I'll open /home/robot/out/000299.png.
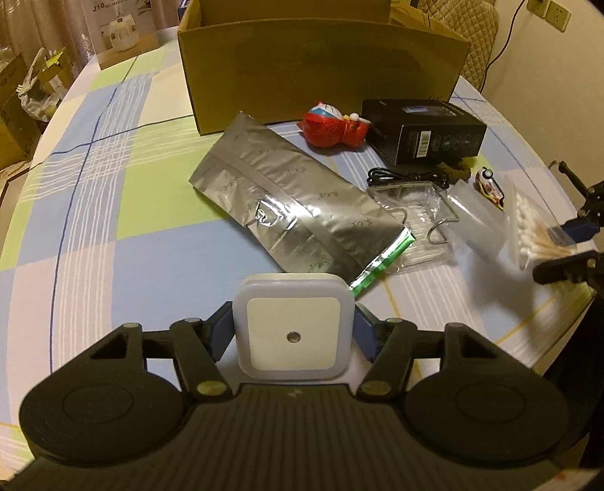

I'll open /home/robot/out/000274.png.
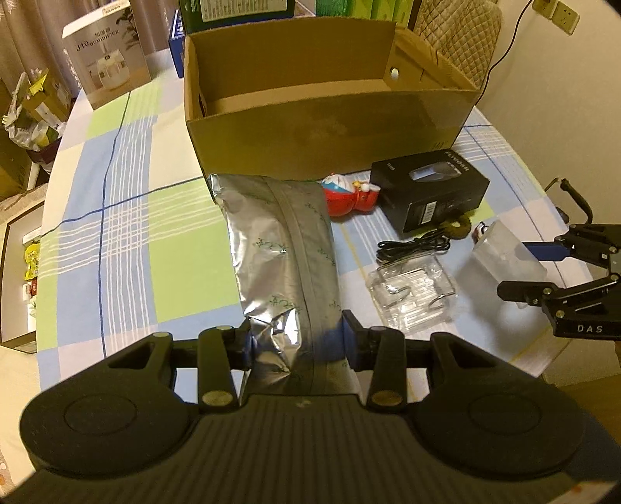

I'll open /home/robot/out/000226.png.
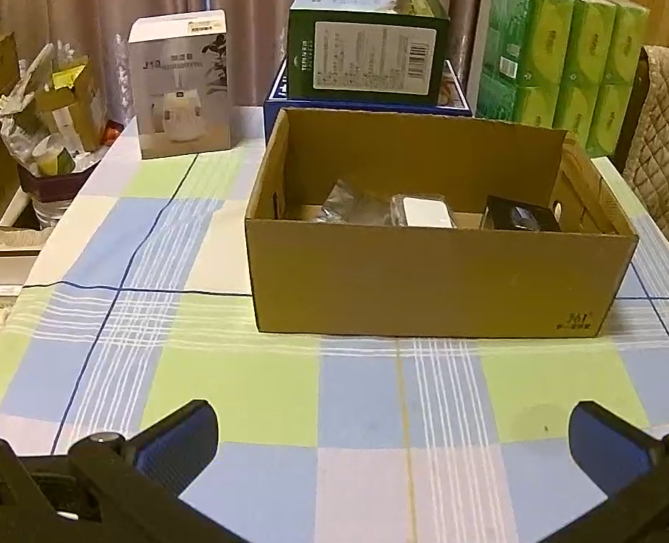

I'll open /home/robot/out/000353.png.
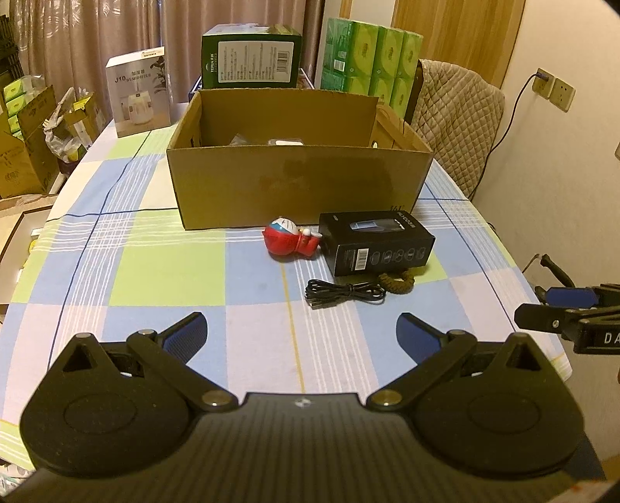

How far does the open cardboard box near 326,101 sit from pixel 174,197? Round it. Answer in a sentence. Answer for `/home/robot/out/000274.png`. The vector from pixel 174,197 to the open cardboard box near 326,101 has a length of 8 in.
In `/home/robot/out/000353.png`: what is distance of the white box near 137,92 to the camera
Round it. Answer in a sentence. The photo places the white box near 137,92 at a depth of 19 in.
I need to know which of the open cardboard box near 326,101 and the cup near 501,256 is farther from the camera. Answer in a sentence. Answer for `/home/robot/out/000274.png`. Measured from the camera, the farther of the open cardboard box near 326,101 and the cup near 501,256 is the open cardboard box.
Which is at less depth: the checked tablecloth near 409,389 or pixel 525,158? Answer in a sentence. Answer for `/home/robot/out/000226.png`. When the checked tablecloth near 409,389 and pixel 525,158 are compared by distance to the camera, the closer is the checked tablecloth near 409,389.
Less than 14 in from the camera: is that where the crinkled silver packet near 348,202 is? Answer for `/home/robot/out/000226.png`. nope
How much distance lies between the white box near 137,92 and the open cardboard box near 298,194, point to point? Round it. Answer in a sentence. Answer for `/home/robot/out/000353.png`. The straight-line distance between the white box near 137,92 and the open cardboard box near 298,194 is 18 in.
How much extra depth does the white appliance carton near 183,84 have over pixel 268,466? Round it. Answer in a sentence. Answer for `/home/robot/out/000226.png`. How much farther the white appliance carton near 183,84 is than pixel 268,466 from the camera: 11 in.
